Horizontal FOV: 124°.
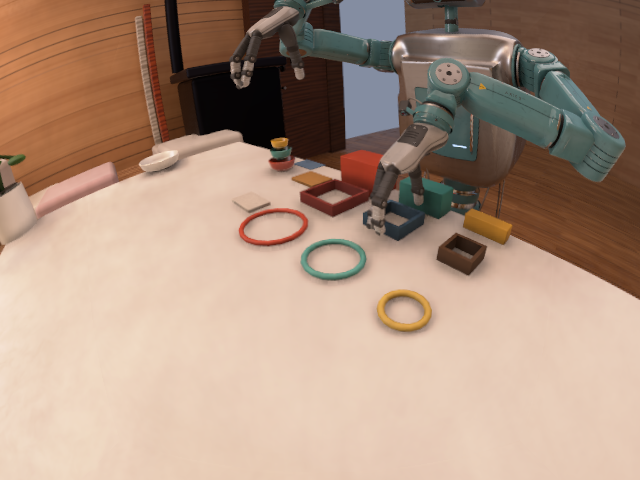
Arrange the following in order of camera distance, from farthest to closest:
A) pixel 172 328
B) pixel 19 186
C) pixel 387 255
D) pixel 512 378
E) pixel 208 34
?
pixel 208 34 > pixel 19 186 > pixel 387 255 > pixel 172 328 > pixel 512 378

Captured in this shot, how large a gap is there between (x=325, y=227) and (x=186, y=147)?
1.611 meters

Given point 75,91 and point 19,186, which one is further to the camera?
point 75,91

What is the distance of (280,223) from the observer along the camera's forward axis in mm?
509

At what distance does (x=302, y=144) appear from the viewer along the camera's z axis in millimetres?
3191

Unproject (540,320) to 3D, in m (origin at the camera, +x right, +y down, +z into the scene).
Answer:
(0.264, 0.097, 0.277)

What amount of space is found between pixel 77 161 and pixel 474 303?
2.859m

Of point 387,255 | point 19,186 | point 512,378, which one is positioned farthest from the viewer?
point 19,186

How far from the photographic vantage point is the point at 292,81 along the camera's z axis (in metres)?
2.770

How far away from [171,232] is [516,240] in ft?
2.015

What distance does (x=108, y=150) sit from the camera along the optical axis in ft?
6.722

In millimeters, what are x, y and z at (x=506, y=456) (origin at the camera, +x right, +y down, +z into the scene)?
(153, 178, 163)

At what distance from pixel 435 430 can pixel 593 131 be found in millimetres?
460

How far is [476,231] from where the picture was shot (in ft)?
1.454

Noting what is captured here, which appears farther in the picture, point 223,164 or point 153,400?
point 223,164

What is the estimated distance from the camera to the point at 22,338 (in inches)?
10.68

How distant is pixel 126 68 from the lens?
185.1 centimetres

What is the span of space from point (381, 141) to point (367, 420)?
4.077 metres

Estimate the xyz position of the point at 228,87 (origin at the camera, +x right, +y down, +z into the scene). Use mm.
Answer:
(-680, -1133, 1929)

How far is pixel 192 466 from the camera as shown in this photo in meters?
0.178

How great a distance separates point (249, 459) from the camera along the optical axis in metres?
0.188

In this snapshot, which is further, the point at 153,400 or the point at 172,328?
the point at 172,328

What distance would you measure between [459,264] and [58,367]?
0.544m
